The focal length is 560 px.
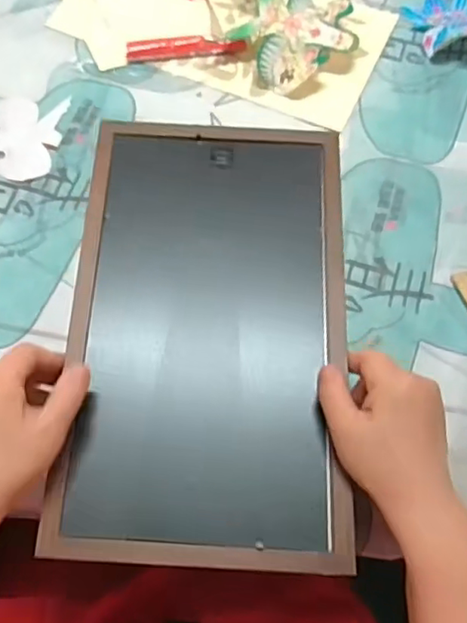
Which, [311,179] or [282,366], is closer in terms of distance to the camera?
[282,366]

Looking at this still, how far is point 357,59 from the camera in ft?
1.973

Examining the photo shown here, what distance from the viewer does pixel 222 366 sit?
40.0cm

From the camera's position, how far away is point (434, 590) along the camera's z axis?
0.319 m

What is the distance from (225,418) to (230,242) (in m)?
0.144

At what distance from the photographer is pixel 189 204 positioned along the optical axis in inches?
18.08

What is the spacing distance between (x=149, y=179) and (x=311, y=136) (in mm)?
144

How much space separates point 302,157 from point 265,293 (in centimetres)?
12.9

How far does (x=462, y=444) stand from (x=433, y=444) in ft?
0.321

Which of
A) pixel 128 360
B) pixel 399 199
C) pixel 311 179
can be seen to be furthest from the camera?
pixel 399 199

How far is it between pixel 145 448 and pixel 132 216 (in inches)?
7.44

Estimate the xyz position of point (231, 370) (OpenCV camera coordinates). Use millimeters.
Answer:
(-2, 44, 398)

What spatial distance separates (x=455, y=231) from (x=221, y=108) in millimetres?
248

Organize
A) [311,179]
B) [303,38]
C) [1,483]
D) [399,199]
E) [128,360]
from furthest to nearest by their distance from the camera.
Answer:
[303,38] → [399,199] → [311,179] → [128,360] → [1,483]

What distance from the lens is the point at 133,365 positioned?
0.394 meters

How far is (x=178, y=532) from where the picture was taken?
0.343 m

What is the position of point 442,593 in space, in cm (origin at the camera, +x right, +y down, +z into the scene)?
(12.1, 16.5, 31.6)

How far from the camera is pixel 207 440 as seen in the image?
0.367 m

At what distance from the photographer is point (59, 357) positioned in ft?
1.253

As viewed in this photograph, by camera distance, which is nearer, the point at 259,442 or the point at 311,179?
the point at 259,442

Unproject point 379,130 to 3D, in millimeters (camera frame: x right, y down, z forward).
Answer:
(138, -170, 564)

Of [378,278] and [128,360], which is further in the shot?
[378,278]

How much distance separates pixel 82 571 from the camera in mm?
491
